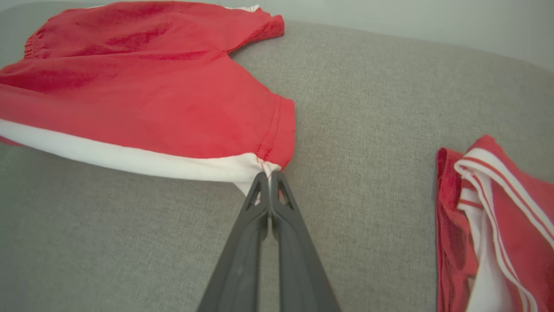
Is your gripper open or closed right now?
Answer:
It's closed, or very nearly so, with its fingertips together.
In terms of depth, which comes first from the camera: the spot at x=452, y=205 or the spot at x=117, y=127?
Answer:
The spot at x=452, y=205.
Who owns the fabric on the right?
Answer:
I can't tell who owns it from a photo.
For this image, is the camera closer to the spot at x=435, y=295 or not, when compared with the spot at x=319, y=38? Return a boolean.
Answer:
True
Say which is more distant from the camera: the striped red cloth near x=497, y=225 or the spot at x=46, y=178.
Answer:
The spot at x=46, y=178.
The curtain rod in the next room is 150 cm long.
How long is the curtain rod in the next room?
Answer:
150 cm
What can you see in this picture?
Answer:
My gripper is at the edge of a red and white piece of fabric on a grey surface, with another red and white piece of fabric lying off to the right.
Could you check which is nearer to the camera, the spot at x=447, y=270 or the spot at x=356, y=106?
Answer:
The spot at x=447, y=270.
